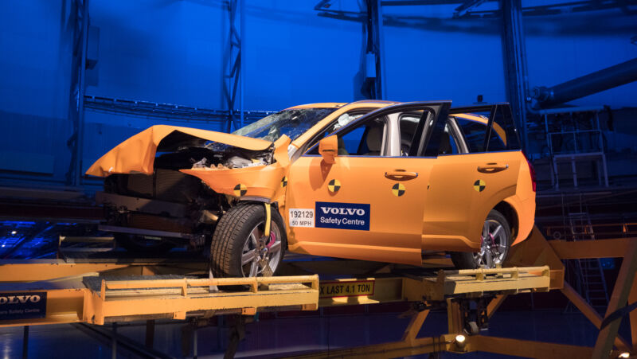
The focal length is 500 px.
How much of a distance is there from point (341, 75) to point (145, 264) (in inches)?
491

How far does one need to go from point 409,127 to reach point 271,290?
7.13 ft

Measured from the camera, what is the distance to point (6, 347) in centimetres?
970

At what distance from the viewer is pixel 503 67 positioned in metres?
16.5

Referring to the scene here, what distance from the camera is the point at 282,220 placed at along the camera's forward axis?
3.69 metres

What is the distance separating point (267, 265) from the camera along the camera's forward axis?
364 cm

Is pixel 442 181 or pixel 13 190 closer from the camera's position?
pixel 442 181

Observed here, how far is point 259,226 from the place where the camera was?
141 inches

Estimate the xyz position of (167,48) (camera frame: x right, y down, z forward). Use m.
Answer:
(-4.39, -3.82, 14.46)

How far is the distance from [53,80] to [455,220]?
484 inches

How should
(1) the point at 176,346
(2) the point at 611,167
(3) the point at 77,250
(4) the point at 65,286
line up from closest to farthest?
1. (4) the point at 65,286
2. (3) the point at 77,250
3. (1) the point at 176,346
4. (2) the point at 611,167

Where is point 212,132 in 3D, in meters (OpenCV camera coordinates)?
(-0.77, -0.34, 3.63)

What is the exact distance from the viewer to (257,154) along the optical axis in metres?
3.67

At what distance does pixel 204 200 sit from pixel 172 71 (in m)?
11.5

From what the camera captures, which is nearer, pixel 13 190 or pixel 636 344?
pixel 636 344

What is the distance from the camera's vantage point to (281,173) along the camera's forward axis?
3729 millimetres

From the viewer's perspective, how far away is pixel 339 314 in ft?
48.0

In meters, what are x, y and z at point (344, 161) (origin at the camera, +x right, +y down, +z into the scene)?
(0.20, -0.14, 3.87)

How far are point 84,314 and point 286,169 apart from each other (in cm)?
167

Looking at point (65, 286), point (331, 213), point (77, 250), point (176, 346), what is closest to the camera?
point (65, 286)

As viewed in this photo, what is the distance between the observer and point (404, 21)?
1662 cm

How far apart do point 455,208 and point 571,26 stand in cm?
1561

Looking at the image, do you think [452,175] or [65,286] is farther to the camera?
[452,175]
